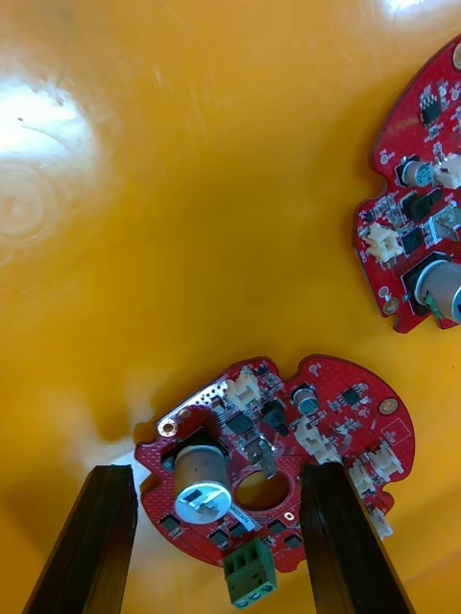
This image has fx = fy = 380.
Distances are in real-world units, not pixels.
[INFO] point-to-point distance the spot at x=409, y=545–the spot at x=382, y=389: 4 inches.
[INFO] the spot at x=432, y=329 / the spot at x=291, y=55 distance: 4 inches.
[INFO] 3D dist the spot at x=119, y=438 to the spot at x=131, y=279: 2 inches.
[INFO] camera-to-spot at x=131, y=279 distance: 4 inches.
